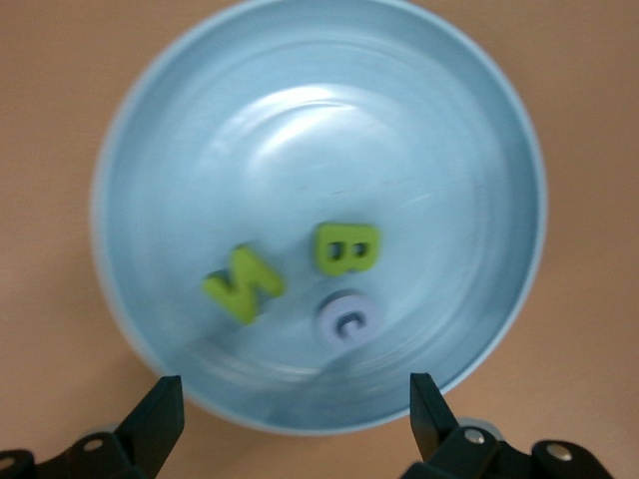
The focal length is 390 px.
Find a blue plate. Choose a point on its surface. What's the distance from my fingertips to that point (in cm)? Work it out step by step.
Where the fingertips would meet: at (296, 381), depth ≈ 16.4 cm
Blue plate: at (296, 115), depth ≈ 17.5 cm
Ahead = object depth - fingertip depth = 17.5 - 16.4 = 1.1 cm
Right of the fingertips ≈ -0.1 cm
Down from the fingertips ≈ -11.7 cm
Straight-line distance = √(ahead² + right² + down²) = √(1.1² + (-0.1)² + (-11.7)²) = 11.8 cm
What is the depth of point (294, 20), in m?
0.157
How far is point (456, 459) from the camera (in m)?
0.094
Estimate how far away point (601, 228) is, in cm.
21.2
